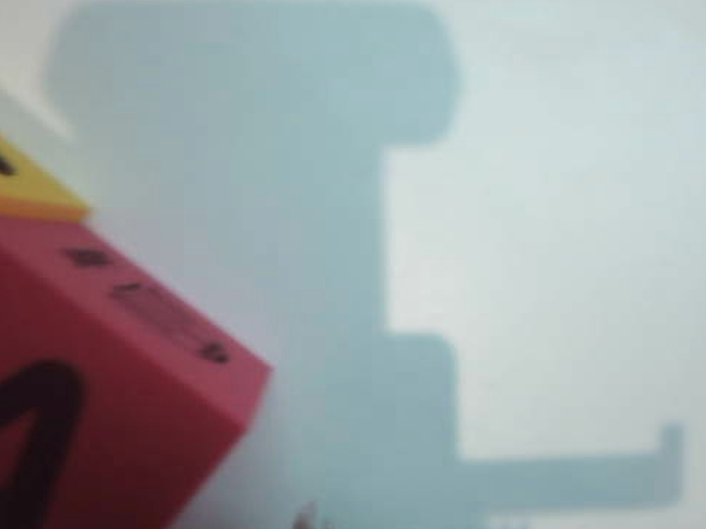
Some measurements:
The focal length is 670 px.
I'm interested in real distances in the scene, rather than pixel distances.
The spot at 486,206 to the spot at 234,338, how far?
Approximately 6.3 cm.
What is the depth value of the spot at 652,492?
15.5 cm, roughly.
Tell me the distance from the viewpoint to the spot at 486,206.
Looks like 14.9 cm.
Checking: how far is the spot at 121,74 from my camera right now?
The spot at 121,74 sits about 14.3 cm away.
